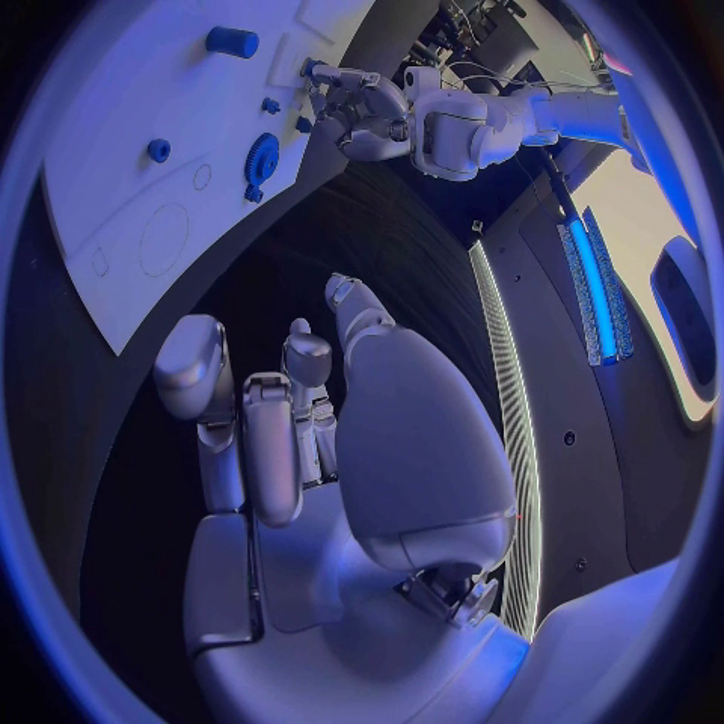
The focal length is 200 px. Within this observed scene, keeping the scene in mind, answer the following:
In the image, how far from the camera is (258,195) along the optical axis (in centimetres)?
23.0

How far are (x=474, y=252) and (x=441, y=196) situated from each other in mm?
756

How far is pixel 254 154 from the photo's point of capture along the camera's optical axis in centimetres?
18.2

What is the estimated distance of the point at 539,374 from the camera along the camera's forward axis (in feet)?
3.586

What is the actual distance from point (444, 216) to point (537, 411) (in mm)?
2327

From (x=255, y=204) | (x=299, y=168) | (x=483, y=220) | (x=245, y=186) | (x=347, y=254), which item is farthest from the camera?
(x=483, y=220)

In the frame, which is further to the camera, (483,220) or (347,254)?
(483,220)

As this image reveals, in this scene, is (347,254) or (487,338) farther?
(487,338)

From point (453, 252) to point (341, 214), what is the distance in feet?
5.085

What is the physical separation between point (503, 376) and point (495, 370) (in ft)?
0.314

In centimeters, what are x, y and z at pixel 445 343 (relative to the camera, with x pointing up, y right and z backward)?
(8.2, 50.6, -109.4)

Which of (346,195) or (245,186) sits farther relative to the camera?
(346,195)

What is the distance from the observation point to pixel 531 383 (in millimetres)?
1122

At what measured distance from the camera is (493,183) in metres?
1.919

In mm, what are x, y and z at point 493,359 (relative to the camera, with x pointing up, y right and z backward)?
(9, 1167, -1505)

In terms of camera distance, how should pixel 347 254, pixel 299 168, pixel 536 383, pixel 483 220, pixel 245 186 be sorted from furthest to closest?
pixel 483 220 → pixel 536 383 → pixel 347 254 → pixel 299 168 → pixel 245 186

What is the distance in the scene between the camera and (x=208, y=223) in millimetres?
188

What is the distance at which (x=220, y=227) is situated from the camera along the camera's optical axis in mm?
215

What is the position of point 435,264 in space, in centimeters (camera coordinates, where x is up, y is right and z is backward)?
(60.5, 61.4, -146.3)

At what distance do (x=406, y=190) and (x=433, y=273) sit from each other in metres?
1.273

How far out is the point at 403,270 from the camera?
3.642ft

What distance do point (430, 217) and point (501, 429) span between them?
189.5cm

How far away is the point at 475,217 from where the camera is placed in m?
2.290
